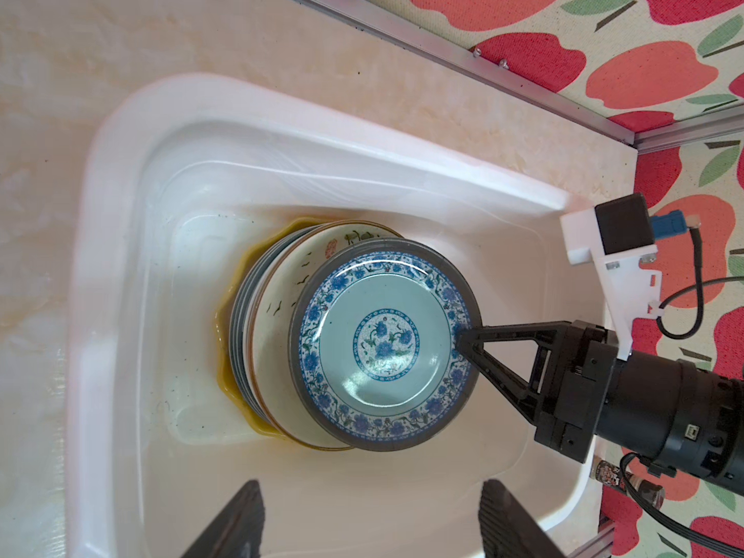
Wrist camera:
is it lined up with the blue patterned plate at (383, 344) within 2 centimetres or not no
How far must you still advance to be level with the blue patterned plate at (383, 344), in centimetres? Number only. 14.3
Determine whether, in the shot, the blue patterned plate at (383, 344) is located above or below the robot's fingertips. above
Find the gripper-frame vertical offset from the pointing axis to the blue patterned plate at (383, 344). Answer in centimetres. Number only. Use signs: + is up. -4.9
